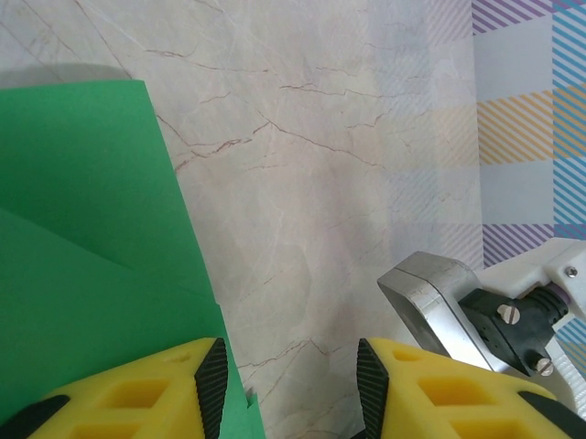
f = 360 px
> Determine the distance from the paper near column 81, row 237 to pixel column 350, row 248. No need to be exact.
around 12 centimetres
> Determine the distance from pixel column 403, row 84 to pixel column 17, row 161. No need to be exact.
around 22 centimetres
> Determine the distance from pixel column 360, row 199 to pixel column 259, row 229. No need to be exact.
around 8 centimetres
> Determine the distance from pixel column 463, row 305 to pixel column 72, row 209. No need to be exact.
around 11 centimetres
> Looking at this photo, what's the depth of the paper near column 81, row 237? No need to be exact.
around 7 centimetres
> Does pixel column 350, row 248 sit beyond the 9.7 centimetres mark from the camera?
yes
